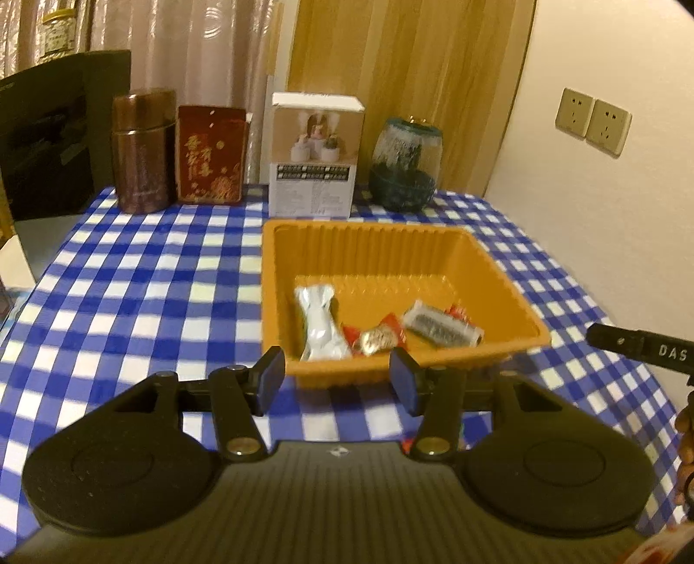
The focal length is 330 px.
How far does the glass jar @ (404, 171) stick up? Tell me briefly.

I'd say 156 millimetres.

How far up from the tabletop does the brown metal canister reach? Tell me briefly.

It's 185 millimetres tall.

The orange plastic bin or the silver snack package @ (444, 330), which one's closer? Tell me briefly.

the silver snack package

